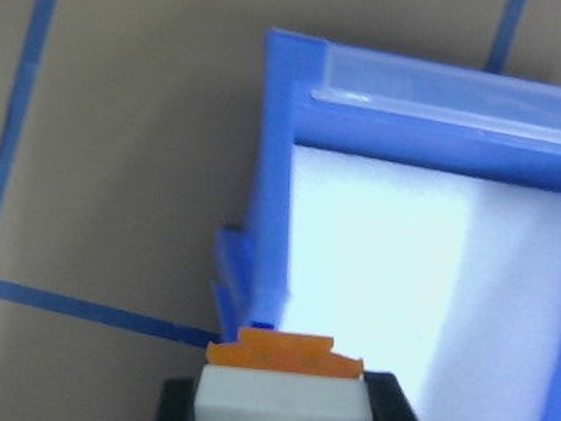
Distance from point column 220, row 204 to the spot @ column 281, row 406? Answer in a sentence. From the spot @ column 281, row 406 to point column 220, row 204 it is 214mm.
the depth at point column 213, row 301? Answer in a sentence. The camera's distance to point column 213, row 301 comes out to 358mm.
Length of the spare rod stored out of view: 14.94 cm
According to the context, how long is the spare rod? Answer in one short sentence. The spare rod is 14.94 cm long.
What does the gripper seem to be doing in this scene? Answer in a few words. Working at the tray's edge
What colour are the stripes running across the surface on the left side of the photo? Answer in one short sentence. The stripes are blue.
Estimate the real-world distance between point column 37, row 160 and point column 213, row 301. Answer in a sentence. The 3D distance between point column 37, row 160 and point column 213, row 301 comes to 119mm.
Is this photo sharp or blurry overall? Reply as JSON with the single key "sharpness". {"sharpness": "blurry"}
